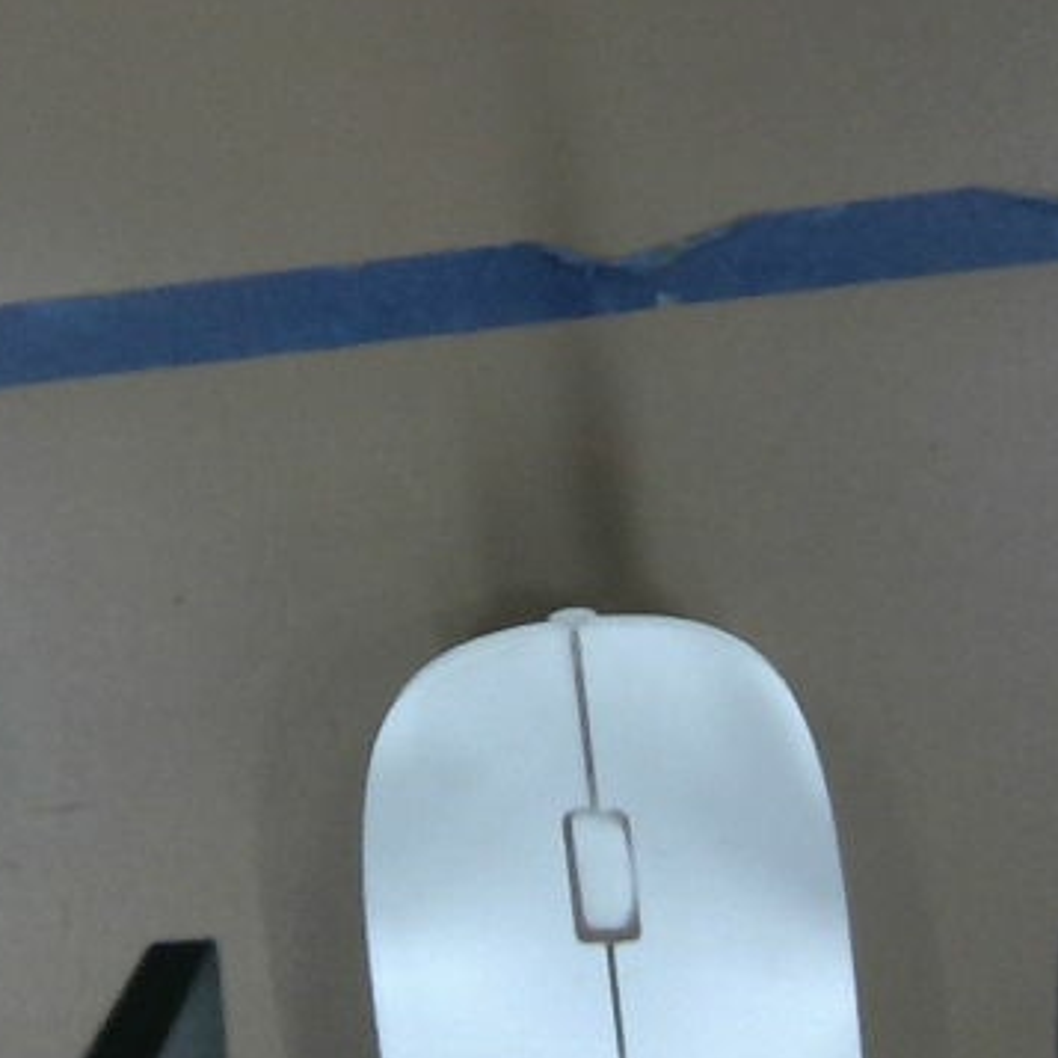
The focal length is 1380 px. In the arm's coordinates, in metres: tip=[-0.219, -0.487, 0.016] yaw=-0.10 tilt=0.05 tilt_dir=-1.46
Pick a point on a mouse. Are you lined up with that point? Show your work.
Mouse: at (614, 911)
Where the gripper would land: (631, 958)
Error right in the picture ~ -0.002 m
Error up in the picture ~ 0.006 m
Picture right, in the arm's axes = (cos(yaw), sin(yaw)) = (cos(-0.10), sin(-0.10)) = (0.995, -0.100)
Picture up, in the arm's axes = (-sin(yaw), cos(yaw)) = (0.100, 0.995)
Move = error right * picture right + error up * picture up = -0.002 * (0.995, -0.100) + 0.006 * (0.100, 0.995) = (-0.001, 0.006) m
New position = tip + move = (-0.219, -0.487) + (-0.001, 0.006) = (-0.220, -0.481) m
Length of the move = sqrt((-0.001)**2 + 0.006**2) = 0.006 m
Lined up (within 0.02 m)? 0.006 < 0.02, so yes
